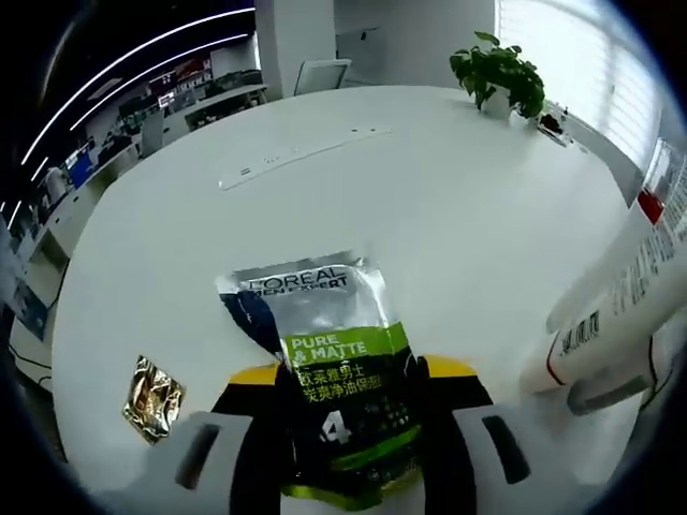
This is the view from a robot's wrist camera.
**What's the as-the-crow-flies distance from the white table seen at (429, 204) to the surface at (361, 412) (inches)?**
I get 7.7 inches.

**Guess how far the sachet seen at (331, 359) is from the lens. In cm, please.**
10.5 centimetres.

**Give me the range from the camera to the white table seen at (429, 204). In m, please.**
Its depth is about 0.217 metres.

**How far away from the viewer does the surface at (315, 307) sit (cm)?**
It's roughly 12.5 centimetres from the lens.

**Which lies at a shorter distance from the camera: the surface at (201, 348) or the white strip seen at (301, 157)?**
Closer: the surface at (201, 348)

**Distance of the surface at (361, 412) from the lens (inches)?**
Roughly 3.5 inches.

